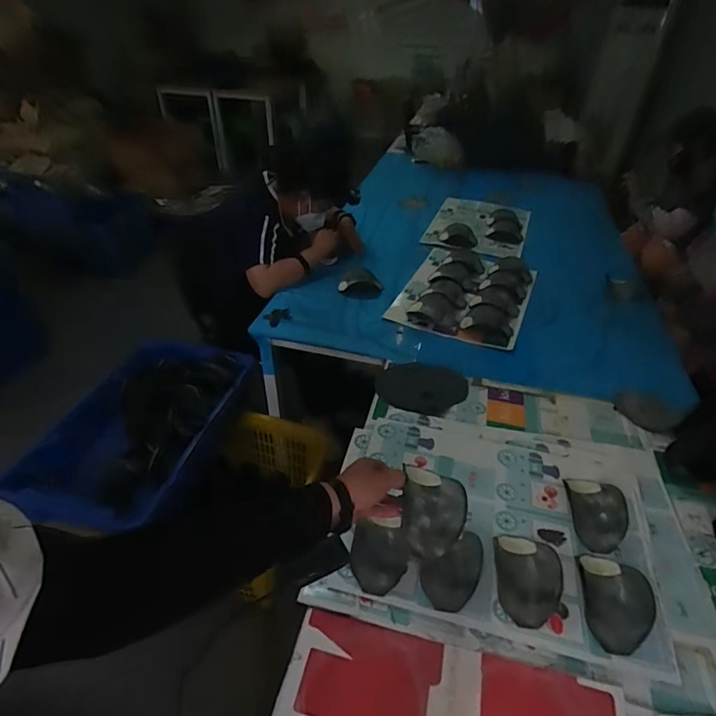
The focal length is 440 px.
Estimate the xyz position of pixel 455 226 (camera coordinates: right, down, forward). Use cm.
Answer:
(44.3, -59.5, 201.8)

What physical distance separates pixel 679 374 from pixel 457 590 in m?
1.25

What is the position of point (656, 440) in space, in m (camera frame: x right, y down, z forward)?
(0.693, 0.193, 1.032)

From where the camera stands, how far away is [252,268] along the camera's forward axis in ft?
5.07

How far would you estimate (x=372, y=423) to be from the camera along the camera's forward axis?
103.6 centimetres

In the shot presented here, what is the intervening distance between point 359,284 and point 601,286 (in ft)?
3.00

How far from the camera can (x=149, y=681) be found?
0.57 m

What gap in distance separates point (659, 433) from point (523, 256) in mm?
945

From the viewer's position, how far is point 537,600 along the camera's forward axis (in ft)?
2.39

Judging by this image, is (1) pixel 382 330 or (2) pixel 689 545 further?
(1) pixel 382 330

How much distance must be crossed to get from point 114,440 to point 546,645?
55.69 inches

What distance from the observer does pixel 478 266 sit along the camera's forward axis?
168.8 centimetres

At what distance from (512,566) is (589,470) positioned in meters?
0.30

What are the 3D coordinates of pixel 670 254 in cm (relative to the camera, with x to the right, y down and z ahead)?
(104.8, -34.6, 149.1)

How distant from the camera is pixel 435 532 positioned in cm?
65.8

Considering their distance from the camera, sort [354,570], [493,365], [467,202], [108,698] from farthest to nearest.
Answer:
[467,202], [493,365], [354,570], [108,698]

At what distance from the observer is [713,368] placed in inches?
59.50

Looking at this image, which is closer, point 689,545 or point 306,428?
point 689,545

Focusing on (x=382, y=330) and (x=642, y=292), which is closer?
(x=382, y=330)

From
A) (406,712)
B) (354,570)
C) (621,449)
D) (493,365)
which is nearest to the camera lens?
(406,712)

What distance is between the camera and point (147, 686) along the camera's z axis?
564 millimetres

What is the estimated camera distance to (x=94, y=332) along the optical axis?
5.442 feet

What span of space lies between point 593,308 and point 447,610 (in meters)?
1.26
